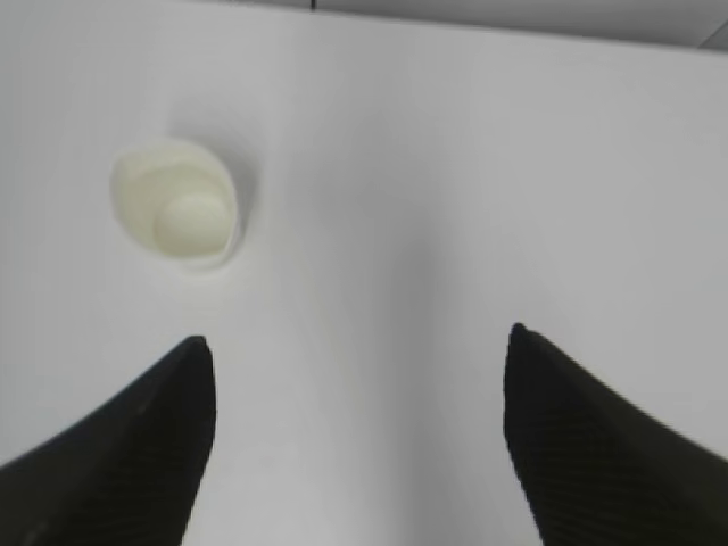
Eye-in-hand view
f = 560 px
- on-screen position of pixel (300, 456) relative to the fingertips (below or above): below
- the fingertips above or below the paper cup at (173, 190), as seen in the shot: below
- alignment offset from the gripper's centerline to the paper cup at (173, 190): 12.7cm to the left, 5.1cm down
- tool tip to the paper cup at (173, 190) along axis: 28.2cm
